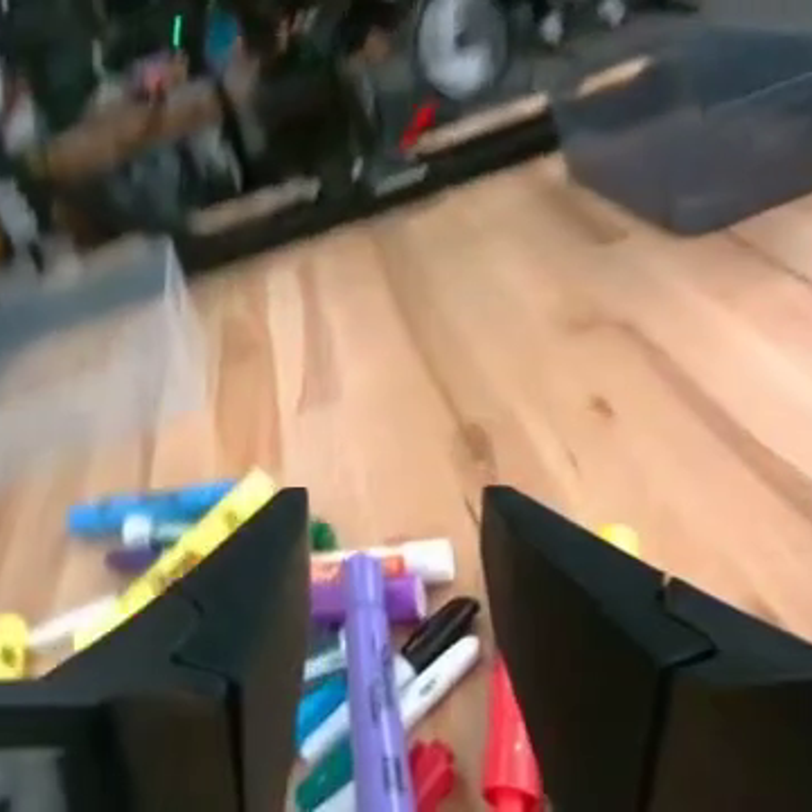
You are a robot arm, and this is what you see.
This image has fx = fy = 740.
If the lavender Sharpie marker at (377, 731) is struck on the side facing away from the blue marker at (168, 506), which way does it get knocked from the camera's view, right or left?
Left.
Suppose someone at the camera is told the blue marker at (168, 506) is rightward of the purple marker at (332, 596). Were they told the truth?
No.
If you swept your eyes down from the top edge of the picture, which of the purple marker at (332, 596) or the lavender Sharpie marker at (377, 731) would you come to first?
The purple marker.
If the camera focused exactly on the blue marker at (168, 506), would the lavender Sharpie marker at (377, 731) be blurred because it lies behind the focus or in front of the focus?
In front of the focus.
